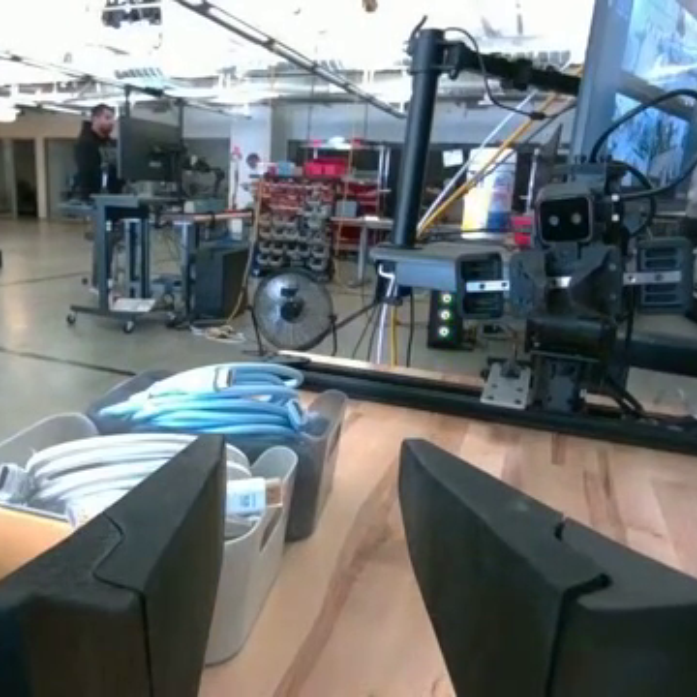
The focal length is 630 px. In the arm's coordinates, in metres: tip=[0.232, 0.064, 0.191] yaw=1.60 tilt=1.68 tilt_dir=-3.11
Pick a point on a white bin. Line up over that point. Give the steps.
White bin: at (84, 471)
Where the gripper would land: below the picture
Gap right in the picture: about -0.102 m
Gap up in the picture: about 0.220 m
Picture right, in the arm's axes = (cos(yaw), sin(yaw)) = (cos(1.60), sin(1.60)) = (-0.029, 1.000)
Picture up, in the arm's axes = (-sin(yaw), cos(yaw)) = (-1.000, -0.029)
Move = gap right * picture right + gap up * picture up = -0.102 * (-0.029, 1.000) + 0.220 * (-1.000, -0.029) = (-0.217, -0.108) m
New position = tip + move = (0.232, 0.064) + (-0.217, -0.108) = (0.015, -0.044) m
Distance to move = sqrt((-0.217)^2 + (-0.108)^2) = 0.242 m
Lined up before the move (within 0.02 m)? 0.242 >= 0.02, so no
